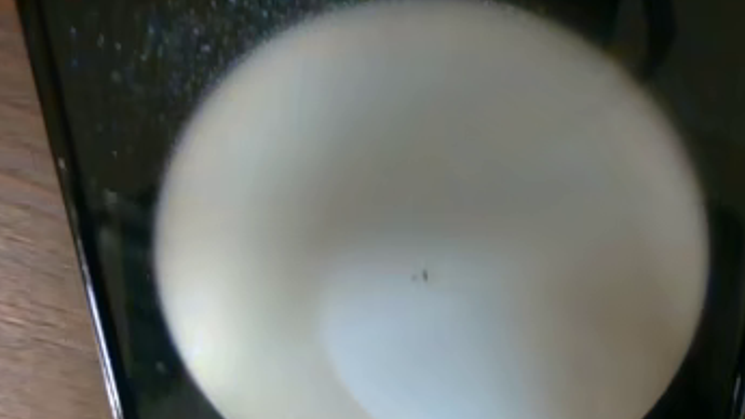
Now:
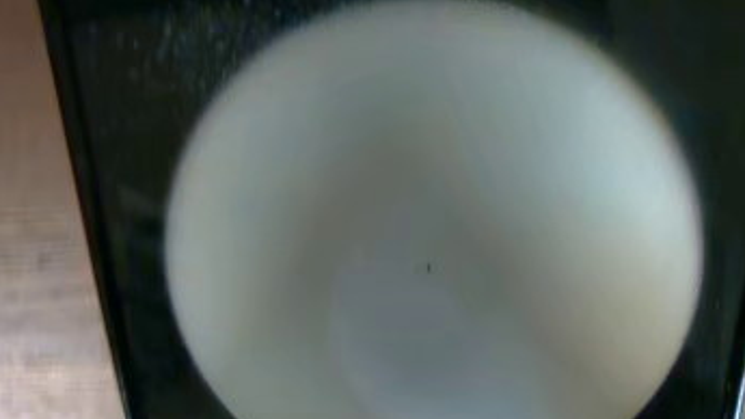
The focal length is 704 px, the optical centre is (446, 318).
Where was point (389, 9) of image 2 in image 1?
moved
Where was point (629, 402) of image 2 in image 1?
moved
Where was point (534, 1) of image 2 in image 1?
moved
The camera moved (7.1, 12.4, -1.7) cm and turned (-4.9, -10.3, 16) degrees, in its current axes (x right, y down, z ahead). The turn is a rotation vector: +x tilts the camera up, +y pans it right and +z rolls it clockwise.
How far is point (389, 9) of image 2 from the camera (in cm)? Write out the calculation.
Same point in image 1: it moved, so can't triangulate
Depth by eye ≈ 6.6 cm
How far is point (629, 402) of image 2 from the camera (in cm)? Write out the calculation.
Same point in image 1: it moved, so can't triangulate
Depth by eye ≈ 8.2 cm
